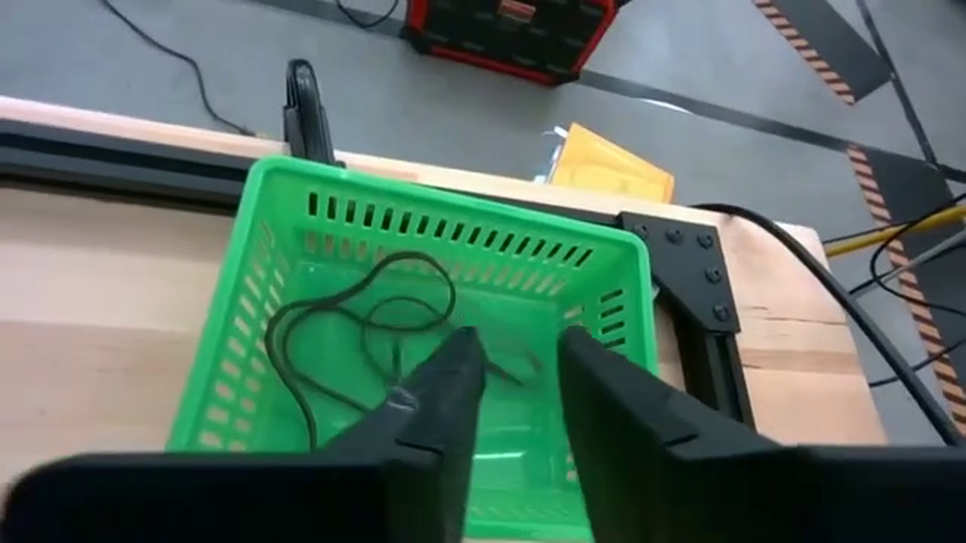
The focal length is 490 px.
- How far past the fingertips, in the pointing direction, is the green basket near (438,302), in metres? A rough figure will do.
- 0.11 metres
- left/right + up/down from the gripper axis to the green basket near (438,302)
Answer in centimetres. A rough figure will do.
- left by 3 centimetres / down by 4 centimetres
